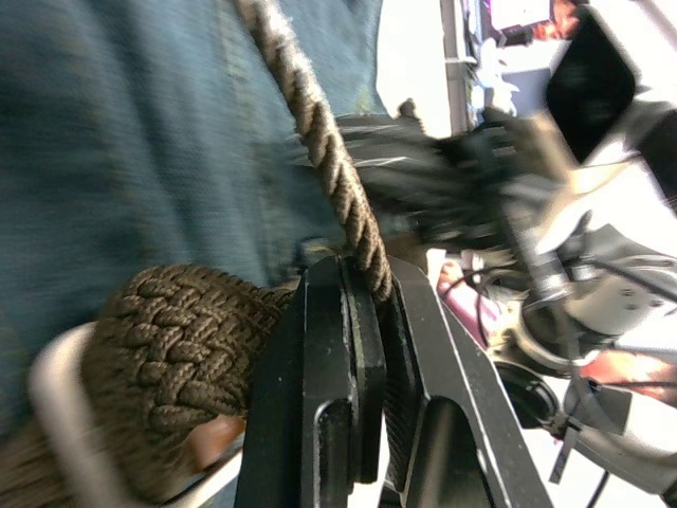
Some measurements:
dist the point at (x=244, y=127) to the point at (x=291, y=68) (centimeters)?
They're about 10.9 cm apart.
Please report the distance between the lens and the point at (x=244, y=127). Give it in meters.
0.166 m.
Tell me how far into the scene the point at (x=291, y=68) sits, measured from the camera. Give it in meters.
0.063 m or so.
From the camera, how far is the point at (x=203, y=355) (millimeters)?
The depth is 81 mm.
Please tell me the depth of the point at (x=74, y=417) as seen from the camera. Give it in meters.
The camera is 0.088 m from the point at (x=74, y=417).
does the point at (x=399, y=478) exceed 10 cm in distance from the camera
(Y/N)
N
